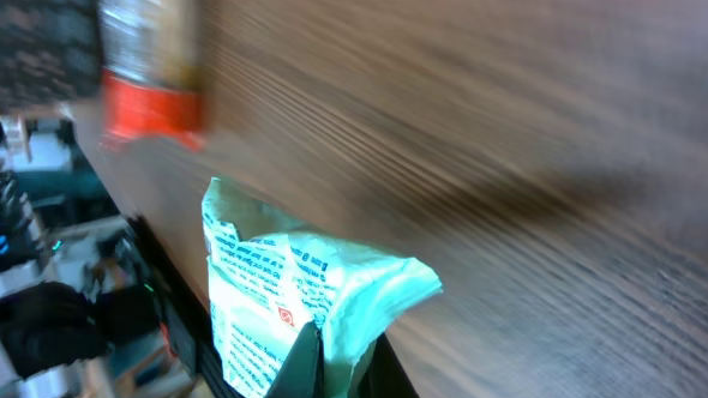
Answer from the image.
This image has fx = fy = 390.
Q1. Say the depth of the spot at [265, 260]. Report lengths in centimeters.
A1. I'd say 10.6 centimeters.

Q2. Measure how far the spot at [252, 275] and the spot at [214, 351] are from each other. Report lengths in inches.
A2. That's roughly 13.1 inches.

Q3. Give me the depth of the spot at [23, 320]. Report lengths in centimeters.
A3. Its depth is about 34.4 centimeters.

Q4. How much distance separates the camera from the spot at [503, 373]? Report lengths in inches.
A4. Around 6.7 inches.

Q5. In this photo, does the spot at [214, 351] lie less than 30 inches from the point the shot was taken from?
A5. Yep

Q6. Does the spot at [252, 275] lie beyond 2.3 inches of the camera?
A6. Yep

